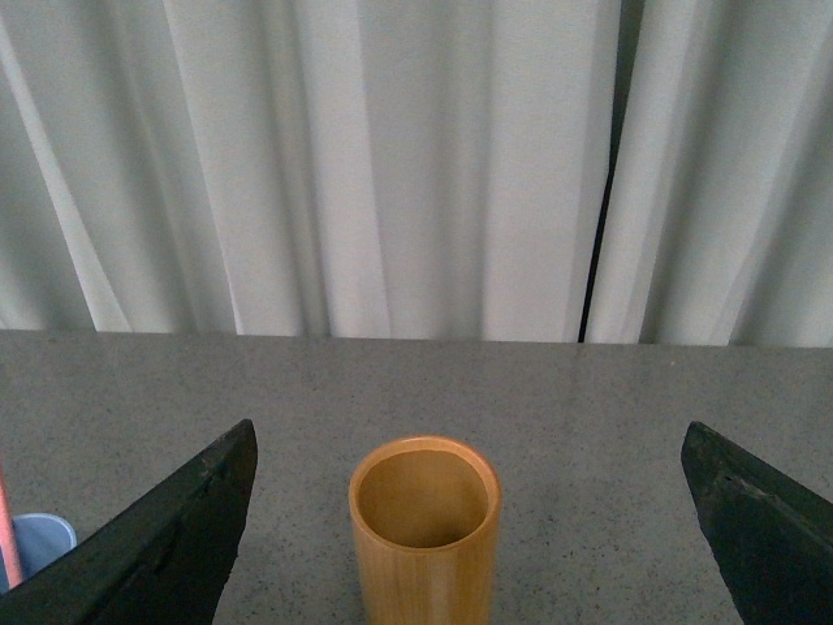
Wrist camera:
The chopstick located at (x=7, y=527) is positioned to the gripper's left.
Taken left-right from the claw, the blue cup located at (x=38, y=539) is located 23 cm left.
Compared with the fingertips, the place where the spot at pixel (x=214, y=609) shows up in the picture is lower.
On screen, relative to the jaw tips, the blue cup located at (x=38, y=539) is lower.
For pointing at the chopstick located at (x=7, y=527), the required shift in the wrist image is down.
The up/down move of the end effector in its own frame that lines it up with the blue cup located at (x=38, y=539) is 19 cm down.
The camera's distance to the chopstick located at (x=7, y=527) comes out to 28 cm.
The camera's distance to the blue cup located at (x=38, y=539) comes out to 30 cm.
